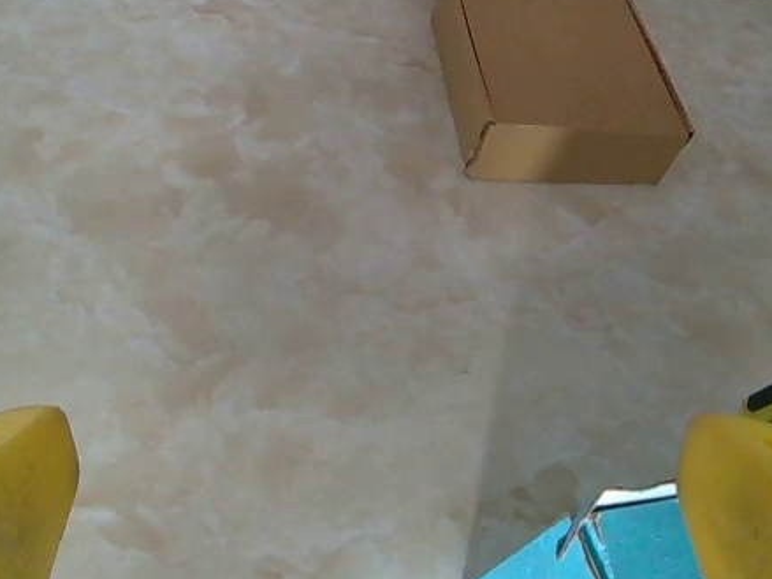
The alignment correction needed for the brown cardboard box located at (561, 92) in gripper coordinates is 12.5 cm right and 7.1 cm down.
